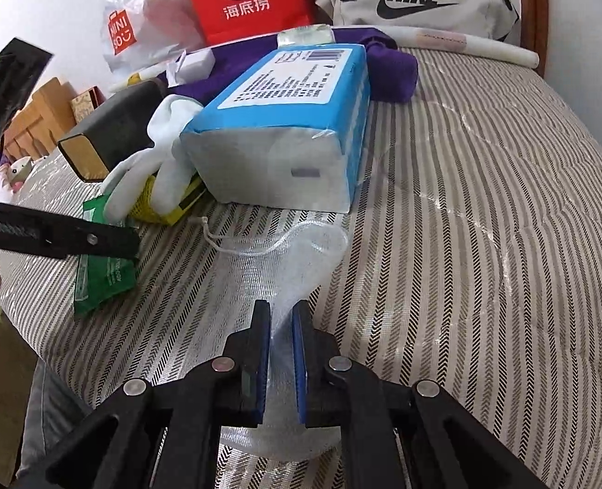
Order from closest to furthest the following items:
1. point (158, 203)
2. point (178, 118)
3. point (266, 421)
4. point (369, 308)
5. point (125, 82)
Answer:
point (266, 421), point (369, 308), point (158, 203), point (178, 118), point (125, 82)

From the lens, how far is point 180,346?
127 millimetres

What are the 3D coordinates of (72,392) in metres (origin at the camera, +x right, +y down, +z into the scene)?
(-0.133, 0.091, 0.111)

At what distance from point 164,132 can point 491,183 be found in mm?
250

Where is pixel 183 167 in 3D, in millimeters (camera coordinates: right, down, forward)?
(-71, -46, 157)

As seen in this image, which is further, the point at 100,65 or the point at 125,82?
the point at 100,65

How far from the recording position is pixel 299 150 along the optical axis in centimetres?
12.8

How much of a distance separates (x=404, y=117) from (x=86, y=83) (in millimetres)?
1058

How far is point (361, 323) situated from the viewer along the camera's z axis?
0.122 m

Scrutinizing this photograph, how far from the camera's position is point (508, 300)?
0.367ft

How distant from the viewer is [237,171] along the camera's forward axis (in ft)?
0.493

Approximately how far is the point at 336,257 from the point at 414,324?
5.1 centimetres

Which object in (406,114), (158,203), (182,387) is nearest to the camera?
(182,387)

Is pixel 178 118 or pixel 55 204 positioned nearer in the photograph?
pixel 178 118

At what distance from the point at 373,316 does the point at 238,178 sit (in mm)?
102

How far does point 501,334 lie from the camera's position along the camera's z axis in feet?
0.340

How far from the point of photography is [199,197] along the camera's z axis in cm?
18.8

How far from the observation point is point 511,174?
0.159 meters

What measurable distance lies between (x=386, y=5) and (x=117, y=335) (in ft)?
1.765

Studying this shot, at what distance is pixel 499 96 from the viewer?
0.763ft

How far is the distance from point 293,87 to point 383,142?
86mm

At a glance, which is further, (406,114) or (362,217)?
(406,114)

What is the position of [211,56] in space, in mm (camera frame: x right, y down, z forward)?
(-143, -309, 377)
